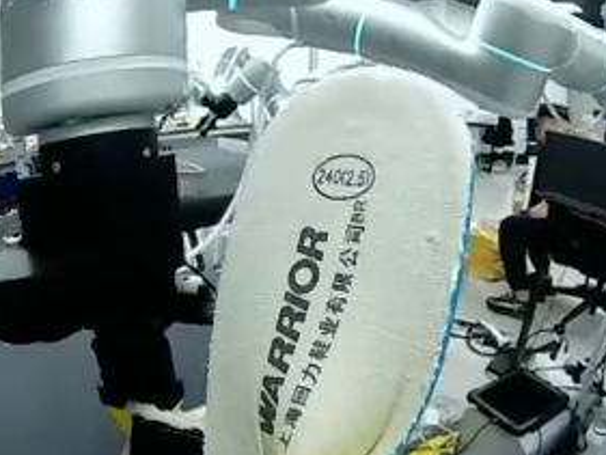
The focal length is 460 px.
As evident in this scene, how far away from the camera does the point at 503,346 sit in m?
1.914

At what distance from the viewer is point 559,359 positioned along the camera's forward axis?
118.8 cm

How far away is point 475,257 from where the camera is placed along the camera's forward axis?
269.6 centimetres

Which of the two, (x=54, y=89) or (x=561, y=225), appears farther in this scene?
(x=561, y=225)

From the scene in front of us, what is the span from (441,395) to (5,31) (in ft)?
5.811

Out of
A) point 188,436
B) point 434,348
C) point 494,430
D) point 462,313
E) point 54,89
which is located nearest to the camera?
point 434,348

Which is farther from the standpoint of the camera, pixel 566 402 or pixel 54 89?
pixel 566 402

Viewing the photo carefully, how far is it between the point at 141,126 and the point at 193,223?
4.145 ft

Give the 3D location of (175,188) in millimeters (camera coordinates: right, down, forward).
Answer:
(-66, -22, 234)

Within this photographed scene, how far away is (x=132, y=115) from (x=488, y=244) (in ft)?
9.008

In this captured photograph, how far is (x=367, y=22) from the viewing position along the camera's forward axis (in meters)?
0.604

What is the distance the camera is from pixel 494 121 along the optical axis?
6177 millimetres

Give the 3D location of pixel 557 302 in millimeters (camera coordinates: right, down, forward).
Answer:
(1443, 375, 2278)

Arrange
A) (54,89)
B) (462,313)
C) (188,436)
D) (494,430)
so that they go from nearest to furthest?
1. (54,89)
2. (188,436)
3. (494,430)
4. (462,313)

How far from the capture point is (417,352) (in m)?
0.095

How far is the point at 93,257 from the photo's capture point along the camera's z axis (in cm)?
18.9

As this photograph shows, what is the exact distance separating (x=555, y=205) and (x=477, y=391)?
2.594 feet

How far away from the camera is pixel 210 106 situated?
156.7 centimetres

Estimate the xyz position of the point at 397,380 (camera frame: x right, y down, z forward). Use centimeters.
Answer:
(2.1, 3.3, 9.5)

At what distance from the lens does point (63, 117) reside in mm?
172

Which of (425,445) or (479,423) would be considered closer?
(479,423)

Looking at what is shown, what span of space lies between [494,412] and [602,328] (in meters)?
0.357

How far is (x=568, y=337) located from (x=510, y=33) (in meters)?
1.930
